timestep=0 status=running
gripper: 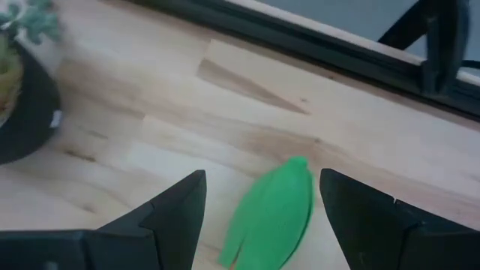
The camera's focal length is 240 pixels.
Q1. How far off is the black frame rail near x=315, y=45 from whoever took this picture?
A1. Depth: 8.2 in.

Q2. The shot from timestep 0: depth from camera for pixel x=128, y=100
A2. 8.3 in, roughly.

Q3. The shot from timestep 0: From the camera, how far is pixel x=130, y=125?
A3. Around 8.1 in.

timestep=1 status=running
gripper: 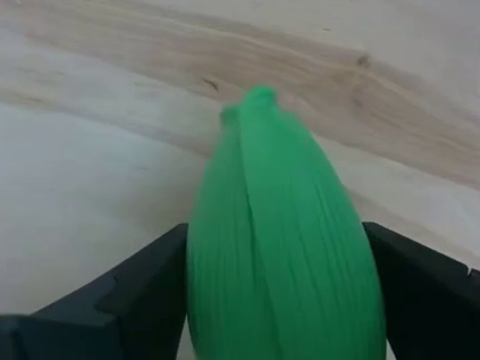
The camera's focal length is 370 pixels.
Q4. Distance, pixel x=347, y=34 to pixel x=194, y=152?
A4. Around 2.6 in.

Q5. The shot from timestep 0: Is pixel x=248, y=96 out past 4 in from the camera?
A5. Yes

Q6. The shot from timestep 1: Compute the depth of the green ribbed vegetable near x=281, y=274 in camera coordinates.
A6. It's about 2.9 in away.

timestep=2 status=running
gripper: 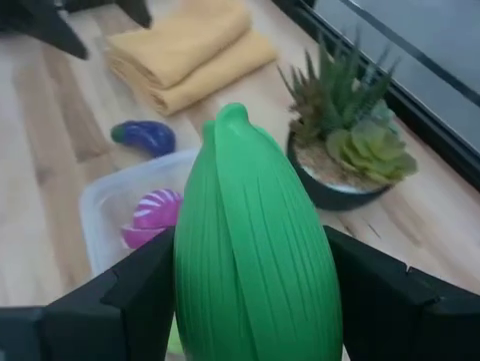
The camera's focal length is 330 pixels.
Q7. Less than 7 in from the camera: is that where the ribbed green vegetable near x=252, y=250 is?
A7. Yes

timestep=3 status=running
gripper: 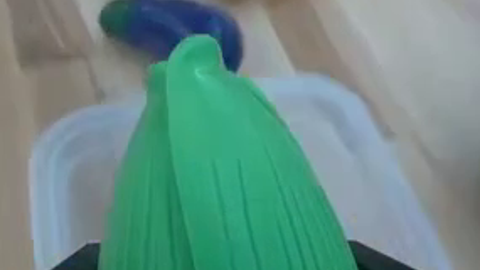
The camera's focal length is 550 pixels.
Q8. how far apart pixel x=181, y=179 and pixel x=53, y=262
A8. Somewhere around 3.9 in.

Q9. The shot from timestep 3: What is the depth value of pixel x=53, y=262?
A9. That's 6.4 in.

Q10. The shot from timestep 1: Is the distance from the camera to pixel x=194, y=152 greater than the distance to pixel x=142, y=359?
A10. Yes

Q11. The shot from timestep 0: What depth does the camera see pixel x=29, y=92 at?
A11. Close to 6.0 in.

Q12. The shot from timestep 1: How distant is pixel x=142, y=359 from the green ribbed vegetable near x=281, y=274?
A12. Close to 1.2 in.

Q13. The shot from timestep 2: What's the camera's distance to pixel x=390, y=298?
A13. Depth: 2.7 in.

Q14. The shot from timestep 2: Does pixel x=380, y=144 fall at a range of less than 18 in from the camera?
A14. Yes

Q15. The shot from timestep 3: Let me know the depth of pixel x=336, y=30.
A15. The depth is 12.0 in.

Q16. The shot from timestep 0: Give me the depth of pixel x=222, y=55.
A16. That's 8.7 in.

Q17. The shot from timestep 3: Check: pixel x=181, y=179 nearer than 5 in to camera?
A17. Yes

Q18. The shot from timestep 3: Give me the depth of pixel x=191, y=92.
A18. Approximately 3.6 in.

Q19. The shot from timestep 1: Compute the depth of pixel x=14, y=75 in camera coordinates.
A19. Roughly 4.2 in from the viewpoint.

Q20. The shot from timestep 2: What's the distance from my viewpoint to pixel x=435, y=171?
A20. Pixel x=435, y=171 sits about 14.3 in away.

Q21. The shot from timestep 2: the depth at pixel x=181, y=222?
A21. 3.5 in, roughly.

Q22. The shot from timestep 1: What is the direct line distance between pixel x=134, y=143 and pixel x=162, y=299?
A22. Somewhere around 2.0 in.

